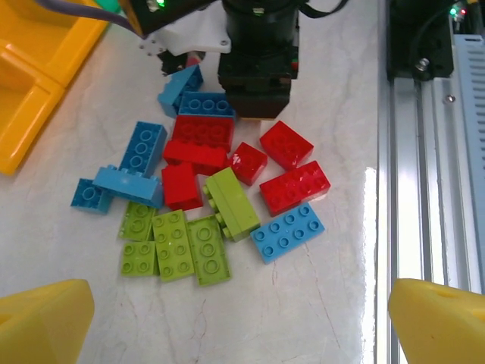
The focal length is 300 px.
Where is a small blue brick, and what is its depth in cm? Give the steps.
Location: (89, 199)
Opposite edges: (75, 191), (110, 203)
Size in the image = sqrt((110 - 75)^2 + (203 - 191)^2) = 37 px
Actual size: about 3.8 cm
Distance from the camera = focal length * actual size / size in the image = 300 * 3.8 / 37 = 30.8 cm
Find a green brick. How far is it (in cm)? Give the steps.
Location: (213, 269)
Opposite edges: (200, 218), (215, 283)
Size in the image = sqrt((215 - 200)^2 + (283 - 218)^2) = 67 px
Actual size: about 6.4 cm
Distance from the camera = focal length * actual size / size in the image = 300 * 6.4 / 67 = 28.7 cm
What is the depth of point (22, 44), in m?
0.424
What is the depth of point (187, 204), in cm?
29.6
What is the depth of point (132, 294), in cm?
28.7
